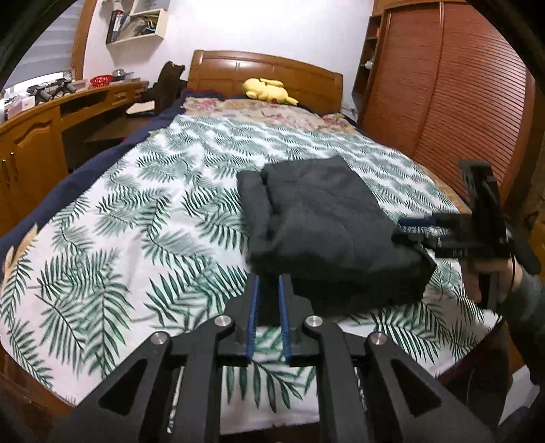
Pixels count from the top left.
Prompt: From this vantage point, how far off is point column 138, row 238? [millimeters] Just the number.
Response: 245

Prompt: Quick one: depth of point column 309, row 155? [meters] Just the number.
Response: 0.706

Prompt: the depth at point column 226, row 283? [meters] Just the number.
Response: 0.217

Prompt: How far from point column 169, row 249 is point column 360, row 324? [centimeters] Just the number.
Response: 25.1

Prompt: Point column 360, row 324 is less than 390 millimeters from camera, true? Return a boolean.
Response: True

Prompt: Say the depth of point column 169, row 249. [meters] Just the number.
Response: 0.251

